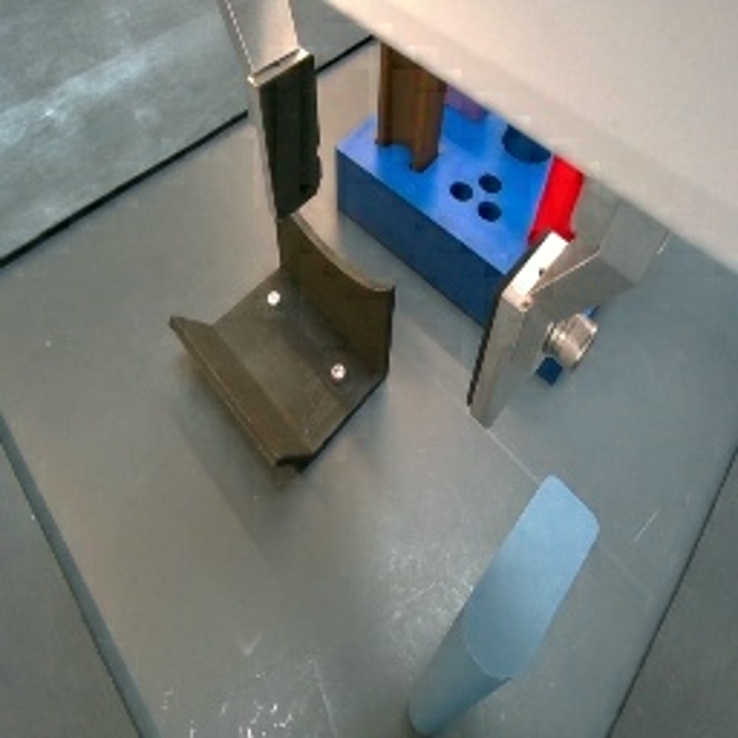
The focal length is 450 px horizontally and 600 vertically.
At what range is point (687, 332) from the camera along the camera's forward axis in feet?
1.209

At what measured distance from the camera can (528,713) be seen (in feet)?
0.813

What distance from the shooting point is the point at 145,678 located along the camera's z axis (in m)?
0.252

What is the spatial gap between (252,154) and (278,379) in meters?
0.220

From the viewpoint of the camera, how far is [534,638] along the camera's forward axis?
0.125 m

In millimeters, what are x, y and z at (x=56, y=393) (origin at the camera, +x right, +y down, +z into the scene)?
(-227, 14, 333)

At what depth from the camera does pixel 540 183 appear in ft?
1.214

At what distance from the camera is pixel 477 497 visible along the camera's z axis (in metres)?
0.303

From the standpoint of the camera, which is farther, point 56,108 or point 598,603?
point 56,108

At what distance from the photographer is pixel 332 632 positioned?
0.265m

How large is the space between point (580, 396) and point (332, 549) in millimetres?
204

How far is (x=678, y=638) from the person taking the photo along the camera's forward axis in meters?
0.252

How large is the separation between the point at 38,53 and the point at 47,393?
0.787ft

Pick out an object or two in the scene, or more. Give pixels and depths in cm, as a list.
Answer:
- board (422,232): 36.4 cm

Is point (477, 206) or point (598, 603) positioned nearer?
point (598, 603)

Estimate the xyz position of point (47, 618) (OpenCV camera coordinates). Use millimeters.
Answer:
(-172, 103, 245)

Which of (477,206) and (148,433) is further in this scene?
(477,206)

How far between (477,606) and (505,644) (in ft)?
0.034
